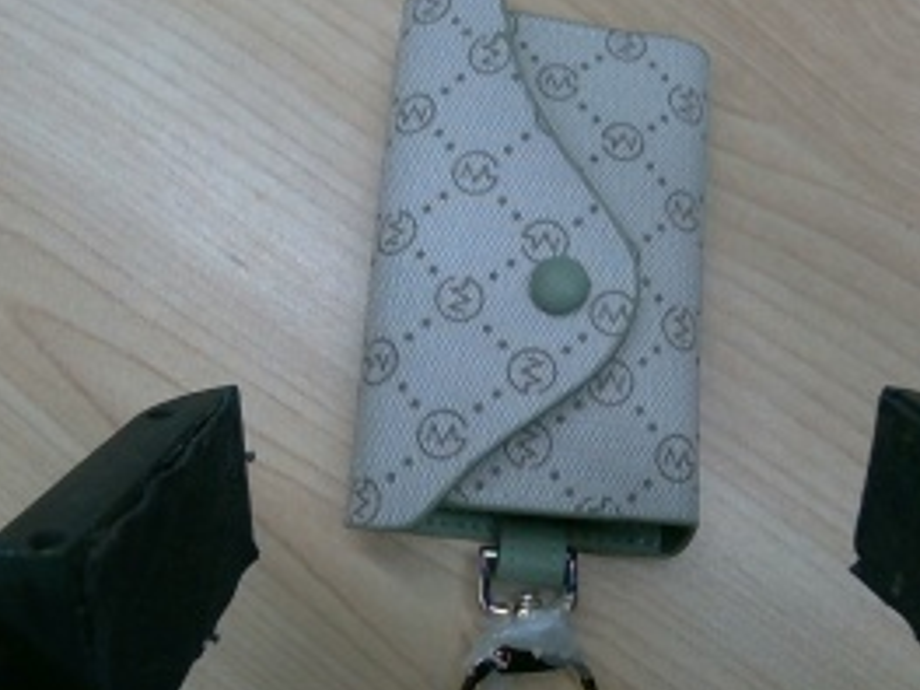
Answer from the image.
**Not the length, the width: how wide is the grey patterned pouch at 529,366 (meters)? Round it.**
0.06 meters

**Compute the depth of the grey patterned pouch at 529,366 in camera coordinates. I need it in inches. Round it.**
5 inches

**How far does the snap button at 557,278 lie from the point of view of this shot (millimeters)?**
132 millimeters

